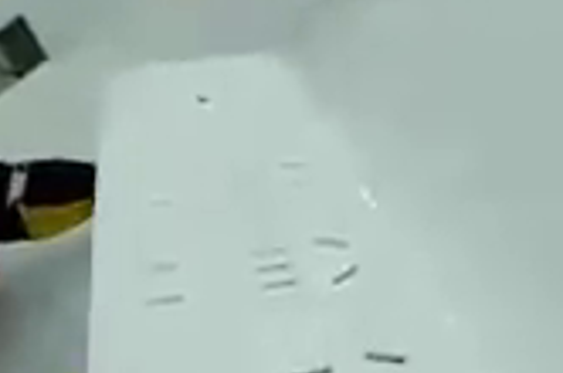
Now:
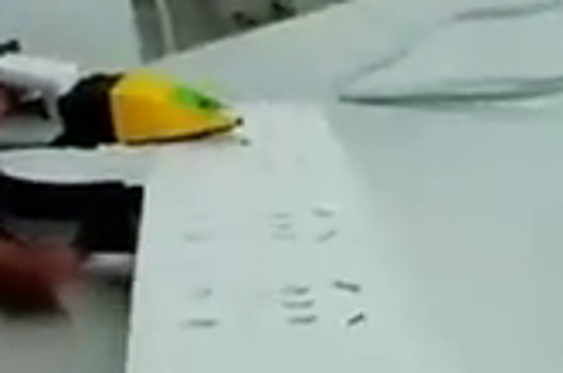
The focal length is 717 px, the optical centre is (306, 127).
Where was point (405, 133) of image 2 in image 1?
[375, 9]
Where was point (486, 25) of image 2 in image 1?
out of view
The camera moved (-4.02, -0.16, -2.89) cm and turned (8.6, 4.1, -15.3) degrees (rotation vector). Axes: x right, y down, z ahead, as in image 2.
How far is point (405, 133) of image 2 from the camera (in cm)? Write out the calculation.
Same point in image 1: (375, 9)
Lens distortion: small
Corrected for the turn = (375, 9) rotated by (-8.6, -4.1, 15.3) degrees = (337, 132)
Disparity in x = 337 − 405 = -68 px
Pixels from centre = 337 − 306 = 31 px
Depth = (focal length × move right − pixels from centre × move ahead) / disparity = (717 × (-4.02) − 31 × (-2.89)) / (-68) = (-2882.34 − (-89.59)) / (-68) = -2792.75 / (-68) = 41.1 cm
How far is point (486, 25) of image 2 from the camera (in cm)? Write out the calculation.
Same point in image 1: out of view, so can't triangulate
Estimated depth ≈ 65.4 cm
